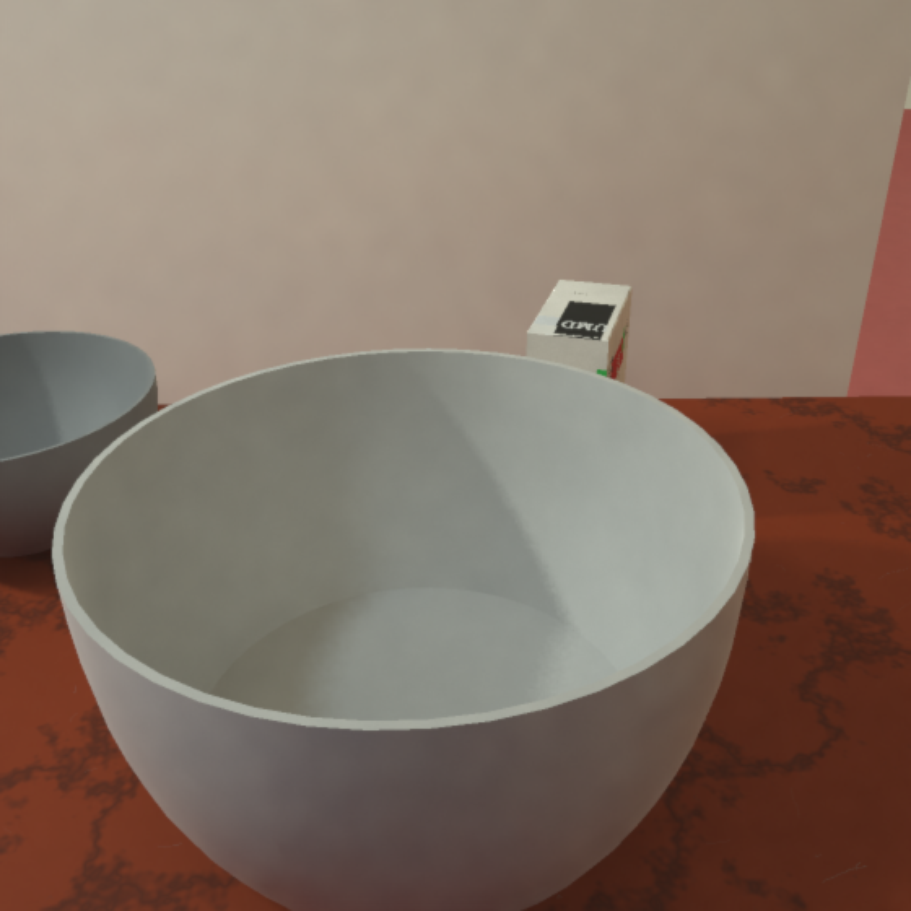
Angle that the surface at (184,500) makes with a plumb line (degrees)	6
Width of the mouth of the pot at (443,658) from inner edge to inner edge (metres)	0.230
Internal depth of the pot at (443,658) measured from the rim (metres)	0.114
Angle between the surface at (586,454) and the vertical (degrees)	6
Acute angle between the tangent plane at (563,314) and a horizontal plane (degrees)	0
